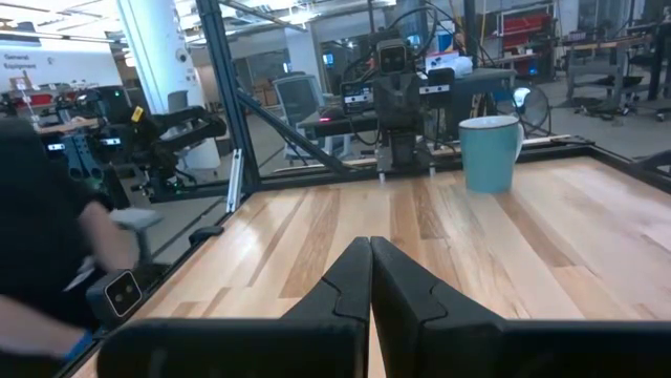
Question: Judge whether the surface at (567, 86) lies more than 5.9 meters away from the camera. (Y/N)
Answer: N

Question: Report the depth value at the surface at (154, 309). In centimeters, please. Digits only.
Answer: 42.8

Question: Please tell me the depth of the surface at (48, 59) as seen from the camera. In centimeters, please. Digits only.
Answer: 439.2

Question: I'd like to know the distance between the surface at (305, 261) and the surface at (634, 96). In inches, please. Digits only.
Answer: 200.9

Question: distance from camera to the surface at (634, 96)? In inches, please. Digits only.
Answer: 155.7

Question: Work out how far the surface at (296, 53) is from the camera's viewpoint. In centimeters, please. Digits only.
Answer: 422.7

